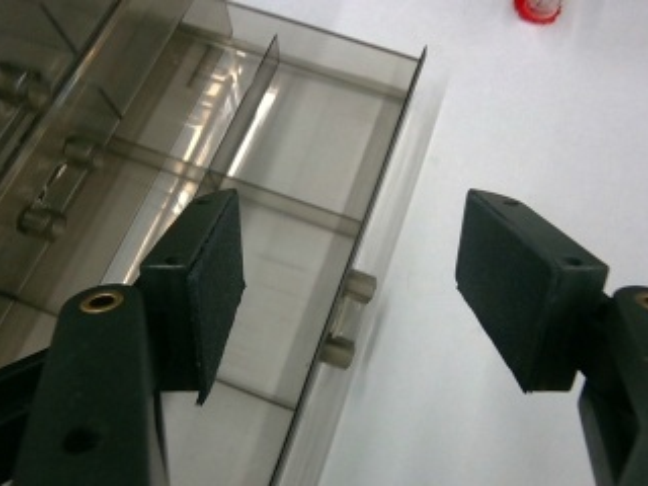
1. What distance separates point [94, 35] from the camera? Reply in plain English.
The estimated depth of point [94, 35] from the camera is 135mm.
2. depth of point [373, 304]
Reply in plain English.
The range from the camera to point [373, 304] is 177mm.
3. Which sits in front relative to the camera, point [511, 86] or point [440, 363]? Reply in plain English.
The nearer to the camera, of point [511, 86] and point [440, 363], is point [440, 363].
